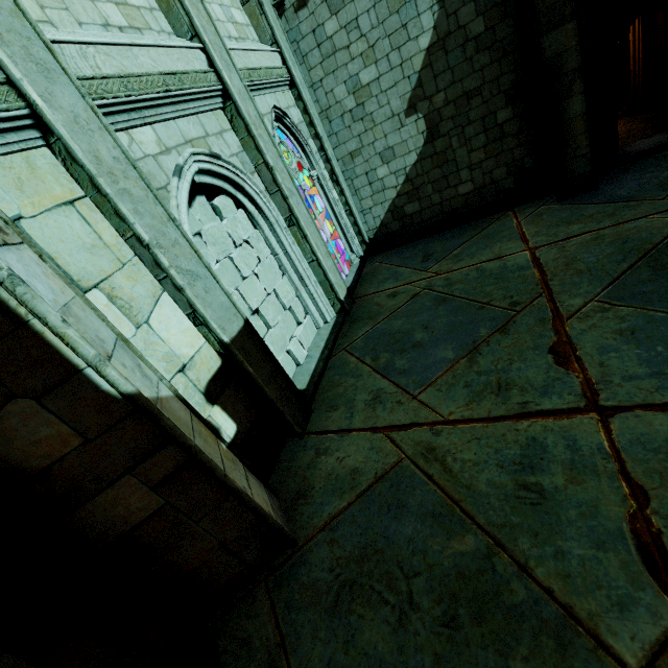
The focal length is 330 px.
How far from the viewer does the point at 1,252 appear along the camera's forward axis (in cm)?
226

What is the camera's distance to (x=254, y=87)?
652 centimetres

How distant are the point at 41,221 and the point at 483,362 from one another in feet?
17.5

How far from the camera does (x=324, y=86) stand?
8289mm

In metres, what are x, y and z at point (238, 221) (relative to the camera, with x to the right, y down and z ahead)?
(-1.73, -2.03, 6.04)

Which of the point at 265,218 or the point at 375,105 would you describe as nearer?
the point at 265,218

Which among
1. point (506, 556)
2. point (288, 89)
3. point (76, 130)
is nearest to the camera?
point (506, 556)

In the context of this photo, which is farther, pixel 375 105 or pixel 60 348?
pixel 375 105

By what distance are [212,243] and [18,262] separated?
319 cm

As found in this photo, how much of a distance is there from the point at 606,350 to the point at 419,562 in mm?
3332

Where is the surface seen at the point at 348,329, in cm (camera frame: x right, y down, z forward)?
(31, -10, 733)

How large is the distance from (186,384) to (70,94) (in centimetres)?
312

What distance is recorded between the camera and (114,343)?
298 cm

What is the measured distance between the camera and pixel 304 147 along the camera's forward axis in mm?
8367

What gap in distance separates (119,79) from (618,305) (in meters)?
6.86

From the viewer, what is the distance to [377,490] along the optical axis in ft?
13.1

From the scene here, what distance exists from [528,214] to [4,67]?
880 cm

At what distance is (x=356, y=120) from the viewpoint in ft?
27.9

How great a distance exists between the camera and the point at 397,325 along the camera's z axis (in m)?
6.59

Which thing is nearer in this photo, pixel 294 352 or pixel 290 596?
pixel 290 596

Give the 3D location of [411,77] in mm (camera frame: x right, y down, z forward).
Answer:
(1793, -5910, 7703)

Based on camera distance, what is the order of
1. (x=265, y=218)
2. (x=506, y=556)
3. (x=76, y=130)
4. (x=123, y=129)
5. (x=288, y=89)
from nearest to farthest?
(x=506, y=556) < (x=76, y=130) < (x=123, y=129) < (x=265, y=218) < (x=288, y=89)

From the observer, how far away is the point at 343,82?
8.13m
